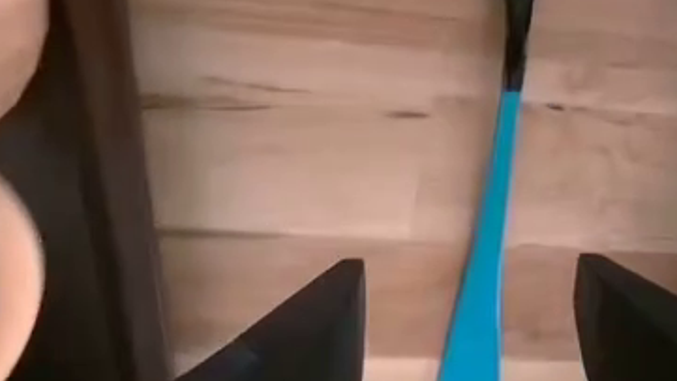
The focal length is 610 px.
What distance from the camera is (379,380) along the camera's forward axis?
20.0 cm

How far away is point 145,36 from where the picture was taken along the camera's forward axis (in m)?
0.150

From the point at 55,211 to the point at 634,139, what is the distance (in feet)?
0.498

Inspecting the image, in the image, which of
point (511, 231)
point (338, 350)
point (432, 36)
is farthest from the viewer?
point (511, 231)

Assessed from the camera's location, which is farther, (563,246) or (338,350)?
(563,246)

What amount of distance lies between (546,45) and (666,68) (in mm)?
33

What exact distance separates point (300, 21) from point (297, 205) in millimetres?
50

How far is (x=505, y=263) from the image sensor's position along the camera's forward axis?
0.574 ft

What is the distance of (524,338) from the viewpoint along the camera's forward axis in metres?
0.188

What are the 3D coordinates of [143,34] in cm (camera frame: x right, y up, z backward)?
(-4.6, 3.7, -15.0)

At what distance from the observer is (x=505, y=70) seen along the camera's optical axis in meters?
0.146

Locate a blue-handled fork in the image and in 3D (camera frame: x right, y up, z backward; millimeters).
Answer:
[492, 269], at (45, -23, -172)

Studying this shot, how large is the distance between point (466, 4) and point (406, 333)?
101mm

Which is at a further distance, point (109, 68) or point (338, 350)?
point (109, 68)

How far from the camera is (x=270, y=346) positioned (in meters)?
0.072

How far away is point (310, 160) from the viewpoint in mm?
164

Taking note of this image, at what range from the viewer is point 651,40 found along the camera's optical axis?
0.143m

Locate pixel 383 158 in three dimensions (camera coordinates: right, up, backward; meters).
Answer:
(0.013, 0.009, -0.162)
